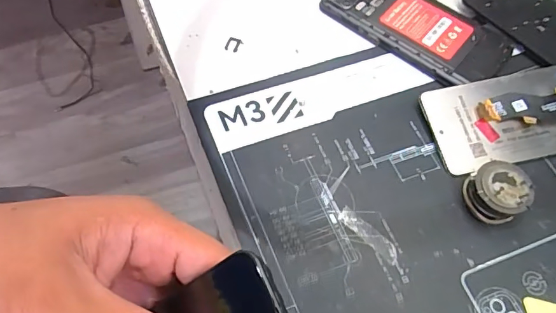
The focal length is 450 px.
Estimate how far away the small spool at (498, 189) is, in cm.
31.3
